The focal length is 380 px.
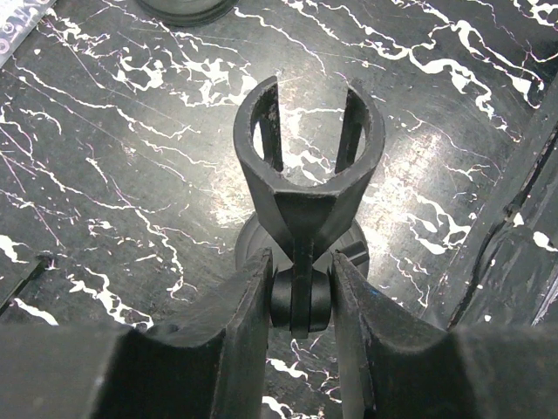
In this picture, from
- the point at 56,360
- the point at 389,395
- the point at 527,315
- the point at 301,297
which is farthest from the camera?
the point at 527,315

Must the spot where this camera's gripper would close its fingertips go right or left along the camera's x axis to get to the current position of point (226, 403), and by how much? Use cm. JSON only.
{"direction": "left", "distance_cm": 1.8}

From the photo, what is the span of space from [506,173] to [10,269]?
45.3cm

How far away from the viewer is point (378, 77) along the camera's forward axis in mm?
343

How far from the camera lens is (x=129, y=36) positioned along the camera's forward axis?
1.128 feet

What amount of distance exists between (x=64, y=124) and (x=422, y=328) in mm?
356

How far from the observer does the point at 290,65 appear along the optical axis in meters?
0.343

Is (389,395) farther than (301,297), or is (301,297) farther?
(301,297)

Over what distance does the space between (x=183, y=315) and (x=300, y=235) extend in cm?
4.4

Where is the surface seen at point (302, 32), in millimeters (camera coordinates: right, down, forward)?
(23, -162, 345)

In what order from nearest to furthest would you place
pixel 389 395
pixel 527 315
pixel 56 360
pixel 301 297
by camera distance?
pixel 56 360
pixel 389 395
pixel 301 297
pixel 527 315

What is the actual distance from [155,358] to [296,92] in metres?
0.326

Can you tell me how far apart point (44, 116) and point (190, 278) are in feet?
0.620

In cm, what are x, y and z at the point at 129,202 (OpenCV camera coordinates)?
(-12.9, -0.6, 33.8)

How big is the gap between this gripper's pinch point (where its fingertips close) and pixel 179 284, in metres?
0.214

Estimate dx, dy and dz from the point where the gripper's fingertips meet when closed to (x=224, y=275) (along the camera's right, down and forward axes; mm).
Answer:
(-56, 39, 187)

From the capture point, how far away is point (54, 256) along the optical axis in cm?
33.6

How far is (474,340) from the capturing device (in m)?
0.032

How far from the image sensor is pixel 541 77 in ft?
1.128

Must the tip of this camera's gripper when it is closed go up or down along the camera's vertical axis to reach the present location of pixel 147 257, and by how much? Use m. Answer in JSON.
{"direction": "down", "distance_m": 0.022}

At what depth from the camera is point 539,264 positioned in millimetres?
337

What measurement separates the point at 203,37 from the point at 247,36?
0.039m

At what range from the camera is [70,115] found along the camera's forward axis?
341mm

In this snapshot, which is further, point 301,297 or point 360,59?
point 360,59

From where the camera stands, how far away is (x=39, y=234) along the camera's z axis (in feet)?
1.104

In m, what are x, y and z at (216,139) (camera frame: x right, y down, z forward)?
(-0.054, -0.062, 0.340)
